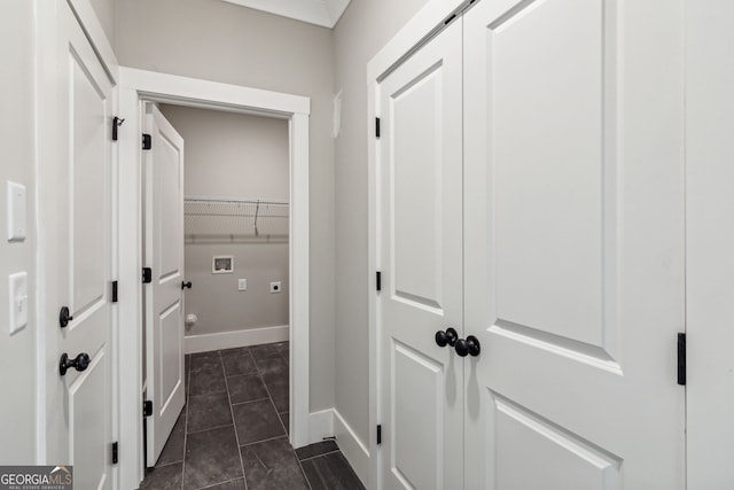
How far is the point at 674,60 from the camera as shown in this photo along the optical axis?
1.89ft

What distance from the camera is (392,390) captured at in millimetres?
1464

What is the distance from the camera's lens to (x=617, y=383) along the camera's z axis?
2.20 ft

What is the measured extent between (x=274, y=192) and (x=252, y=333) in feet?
5.43

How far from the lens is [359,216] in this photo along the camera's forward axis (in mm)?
1779

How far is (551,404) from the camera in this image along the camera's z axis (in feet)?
2.62

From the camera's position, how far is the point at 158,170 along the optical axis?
193cm

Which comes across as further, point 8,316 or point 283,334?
point 283,334

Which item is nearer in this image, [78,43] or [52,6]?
[52,6]

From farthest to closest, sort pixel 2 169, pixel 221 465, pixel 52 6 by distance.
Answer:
pixel 221 465 > pixel 52 6 > pixel 2 169

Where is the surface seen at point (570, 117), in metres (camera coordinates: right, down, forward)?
(0.47, -0.29, 0.75)

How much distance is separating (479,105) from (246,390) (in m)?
2.70

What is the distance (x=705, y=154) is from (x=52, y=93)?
1.52 meters

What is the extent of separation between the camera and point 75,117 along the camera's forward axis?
3.67ft

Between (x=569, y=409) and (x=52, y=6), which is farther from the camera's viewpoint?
(x=52, y=6)

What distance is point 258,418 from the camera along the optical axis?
7.52 feet

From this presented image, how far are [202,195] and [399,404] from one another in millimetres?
3069

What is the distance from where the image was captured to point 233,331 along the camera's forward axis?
3.66 metres

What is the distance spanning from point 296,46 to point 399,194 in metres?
1.34

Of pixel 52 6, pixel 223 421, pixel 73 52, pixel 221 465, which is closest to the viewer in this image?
pixel 52 6

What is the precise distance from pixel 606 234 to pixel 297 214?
163 centimetres

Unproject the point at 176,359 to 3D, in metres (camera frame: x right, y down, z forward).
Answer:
(-1.32, 0.79, 2.25)

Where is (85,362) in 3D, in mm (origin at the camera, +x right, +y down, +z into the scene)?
(-885, 368, 1023)
